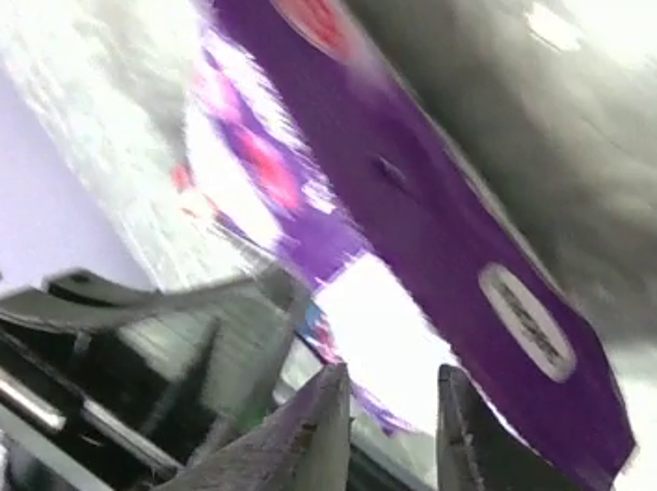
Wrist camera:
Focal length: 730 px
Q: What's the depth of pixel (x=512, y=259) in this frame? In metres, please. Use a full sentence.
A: The camera sees pixel (x=512, y=259) at a depth of 0.148 metres.
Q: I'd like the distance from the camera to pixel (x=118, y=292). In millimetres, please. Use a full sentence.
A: From the lens, pixel (x=118, y=292) is about 296 millimetres away.
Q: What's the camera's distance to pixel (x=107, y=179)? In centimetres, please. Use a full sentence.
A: Relative to the camera, pixel (x=107, y=179) sits at a depth of 50.5 centimetres.
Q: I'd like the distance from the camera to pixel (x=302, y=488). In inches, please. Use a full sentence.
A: Along the camera's viewing axis, pixel (x=302, y=488) is 3.9 inches out.
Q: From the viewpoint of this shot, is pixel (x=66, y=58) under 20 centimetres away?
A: no
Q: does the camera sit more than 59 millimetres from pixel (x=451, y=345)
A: yes
